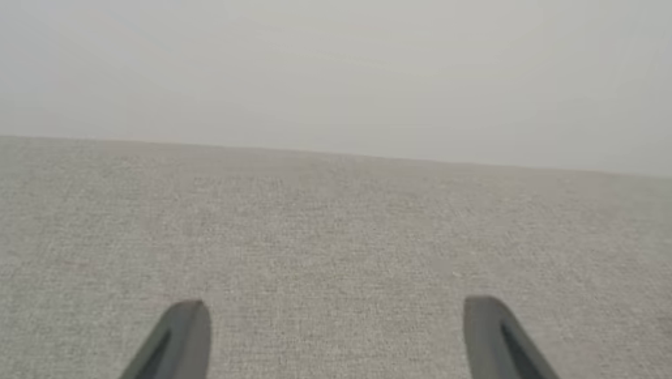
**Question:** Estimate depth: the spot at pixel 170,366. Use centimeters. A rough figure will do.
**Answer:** Somewhere near 9 centimeters.

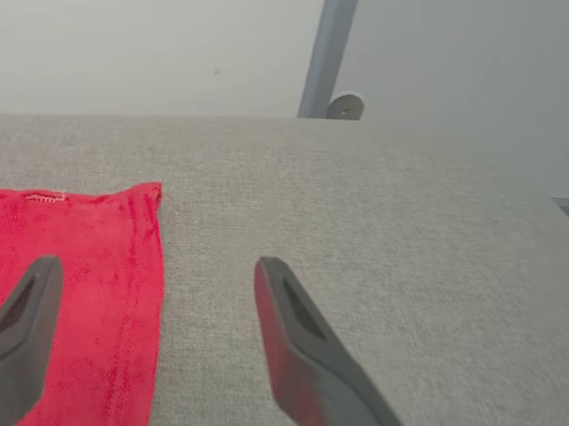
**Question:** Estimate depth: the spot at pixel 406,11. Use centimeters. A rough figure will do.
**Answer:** Somewhere near 56 centimeters.

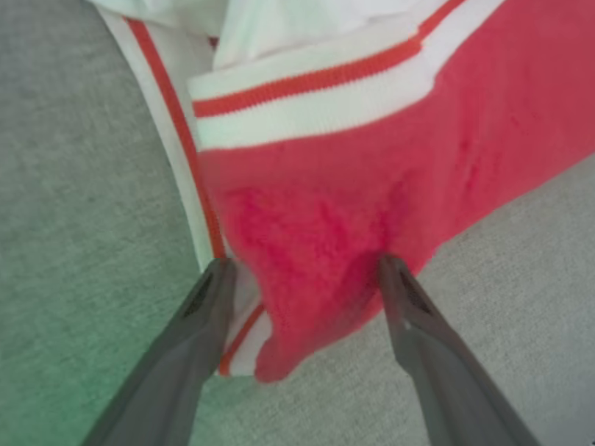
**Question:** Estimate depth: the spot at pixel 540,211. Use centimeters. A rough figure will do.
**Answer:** Somewhere near 17 centimeters.

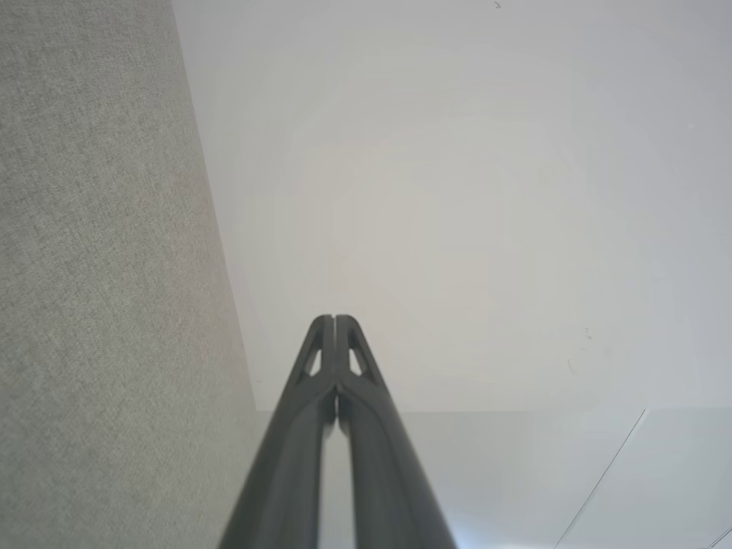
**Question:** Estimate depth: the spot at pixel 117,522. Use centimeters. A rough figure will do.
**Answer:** Somewhere near 21 centimeters.

